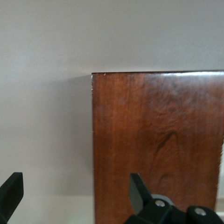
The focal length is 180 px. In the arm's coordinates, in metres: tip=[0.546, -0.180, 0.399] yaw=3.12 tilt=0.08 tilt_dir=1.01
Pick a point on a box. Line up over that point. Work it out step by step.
Box: at (161, 144)
Where the gripper would land: (89, 113)
Error right in the picture ≈ 0.148 m
Error up in the picture ≈ -0.033 m
Picture right, in the arm's axes = (cos(yaw), sin(yaw)) = (cos(3.12), sin(3.12)) = (-1.000, 0.022)
Picture up, in the arm's axes = (-sin(yaw), cos(yaw)) = (-0.022, -1.000)
Move = error right × picture right + error up × picture up = 0.148 × (-1.000, 0.022) + (-0.033) × (-0.022, -1.000) = (-0.147, 0.036) m
Target = tip + move = (0.546, -0.180) + (-0.147, 0.036) = (0.399, -0.144) m
Distance to move = √((-0.147)² + 0.036²) = 0.151 m
Lined up before moving (within 0.02 m)? 0.151 ≥ 0.02, so no
